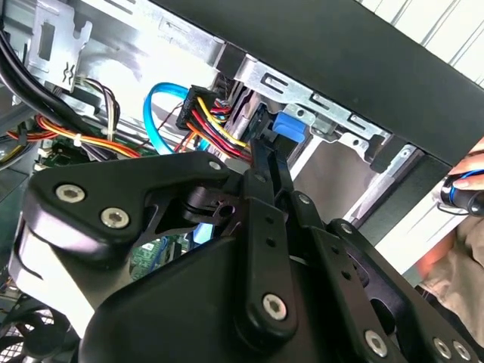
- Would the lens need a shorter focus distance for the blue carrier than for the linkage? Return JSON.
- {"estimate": "no"}
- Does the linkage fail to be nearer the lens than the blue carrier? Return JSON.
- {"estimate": "no"}
